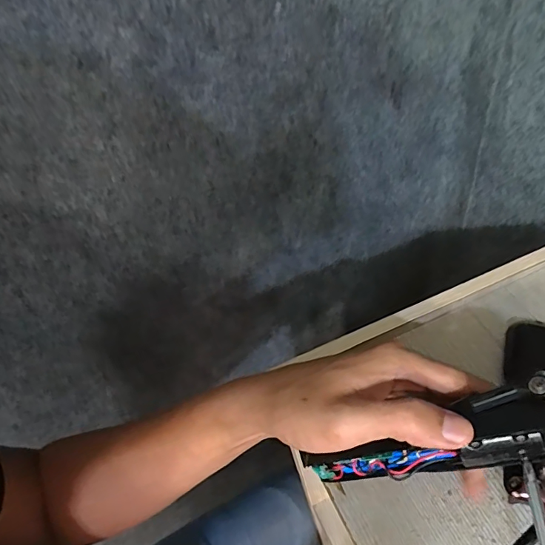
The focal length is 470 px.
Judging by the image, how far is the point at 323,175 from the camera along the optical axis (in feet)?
1.811

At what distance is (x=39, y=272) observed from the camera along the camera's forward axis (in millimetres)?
493

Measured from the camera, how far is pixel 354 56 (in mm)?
485

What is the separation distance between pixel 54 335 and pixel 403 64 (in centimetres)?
46.2

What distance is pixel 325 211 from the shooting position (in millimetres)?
585

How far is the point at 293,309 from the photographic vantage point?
2.138 ft

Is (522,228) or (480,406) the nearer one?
(480,406)

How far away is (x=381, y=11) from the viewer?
47.0 cm

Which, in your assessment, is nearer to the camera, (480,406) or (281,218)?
(480,406)

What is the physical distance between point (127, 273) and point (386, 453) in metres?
0.366

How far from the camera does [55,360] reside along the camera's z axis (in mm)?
563

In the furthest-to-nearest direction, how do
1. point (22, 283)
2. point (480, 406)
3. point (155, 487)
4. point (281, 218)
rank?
point (281, 218), point (22, 283), point (155, 487), point (480, 406)

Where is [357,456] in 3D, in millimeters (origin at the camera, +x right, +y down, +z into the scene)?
(48, 105, 247)

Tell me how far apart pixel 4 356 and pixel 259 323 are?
0.934ft

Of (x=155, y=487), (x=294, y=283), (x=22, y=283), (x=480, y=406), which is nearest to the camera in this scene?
(x=480, y=406)

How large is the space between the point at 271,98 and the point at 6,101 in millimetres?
208

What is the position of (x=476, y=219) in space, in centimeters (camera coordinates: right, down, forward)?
(26.3, -6.5, 58.5)

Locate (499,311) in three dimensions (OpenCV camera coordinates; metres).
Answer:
(0.185, 0.032, 0.356)

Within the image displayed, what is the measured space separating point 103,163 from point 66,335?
20.1 cm

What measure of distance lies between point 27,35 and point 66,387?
37.4cm

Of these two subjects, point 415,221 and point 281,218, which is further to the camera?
point 415,221

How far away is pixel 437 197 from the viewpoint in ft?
2.138

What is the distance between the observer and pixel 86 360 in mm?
582
